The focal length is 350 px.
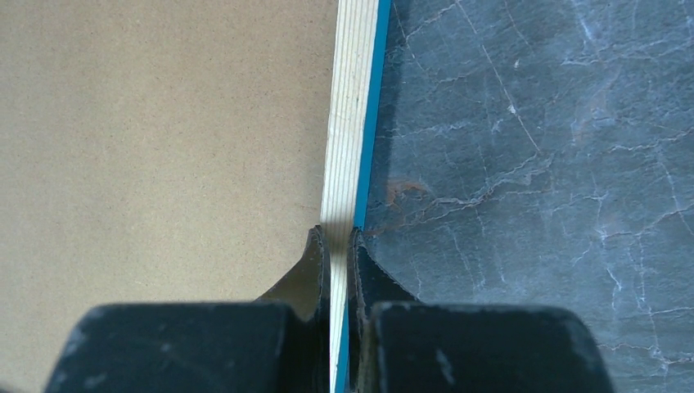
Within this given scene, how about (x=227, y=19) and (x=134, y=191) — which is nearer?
(x=227, y=19)

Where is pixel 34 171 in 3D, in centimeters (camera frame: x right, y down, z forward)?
(-18.2, -1.5, 20.5)

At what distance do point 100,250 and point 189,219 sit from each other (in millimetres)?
70

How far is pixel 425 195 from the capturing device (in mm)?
153

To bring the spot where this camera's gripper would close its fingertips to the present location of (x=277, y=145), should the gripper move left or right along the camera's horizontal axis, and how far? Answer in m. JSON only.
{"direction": "left", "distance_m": 0.028}

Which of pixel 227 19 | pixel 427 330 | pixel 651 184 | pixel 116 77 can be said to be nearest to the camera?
pixel 427 330

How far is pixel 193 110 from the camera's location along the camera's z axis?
164 millimetres

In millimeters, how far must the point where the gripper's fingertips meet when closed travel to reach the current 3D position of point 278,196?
36

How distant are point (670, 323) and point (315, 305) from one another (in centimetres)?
15.0

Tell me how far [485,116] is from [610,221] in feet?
0.20

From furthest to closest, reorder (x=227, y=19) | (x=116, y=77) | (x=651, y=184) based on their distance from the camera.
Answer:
1. (x=116, y=77)
2. (x=227, y=19)
3. (x=651, y=184)

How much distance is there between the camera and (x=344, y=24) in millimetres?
135

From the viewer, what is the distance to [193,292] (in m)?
0.19

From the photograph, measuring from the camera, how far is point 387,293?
3.20 inches

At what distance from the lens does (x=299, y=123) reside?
152 mm

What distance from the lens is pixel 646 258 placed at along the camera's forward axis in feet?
0.44

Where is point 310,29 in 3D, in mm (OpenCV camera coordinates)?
(-14, -68, 143)

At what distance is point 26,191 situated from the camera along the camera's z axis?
21.1cm

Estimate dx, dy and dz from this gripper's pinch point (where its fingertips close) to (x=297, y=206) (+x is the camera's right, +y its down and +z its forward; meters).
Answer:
(-0.020, -0.013, 0.012)

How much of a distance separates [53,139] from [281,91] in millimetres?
142

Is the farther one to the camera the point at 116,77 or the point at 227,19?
the point at 116,77

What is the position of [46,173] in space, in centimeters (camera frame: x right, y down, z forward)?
(-17.2, -1.4, 20.2)

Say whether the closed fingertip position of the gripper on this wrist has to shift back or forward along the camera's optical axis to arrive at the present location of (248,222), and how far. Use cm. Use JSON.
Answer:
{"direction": "forward", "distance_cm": 2.1}

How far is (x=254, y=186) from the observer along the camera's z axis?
0.17 metres

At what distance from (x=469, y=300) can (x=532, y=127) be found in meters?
0.08

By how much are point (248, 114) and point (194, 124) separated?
29 mm
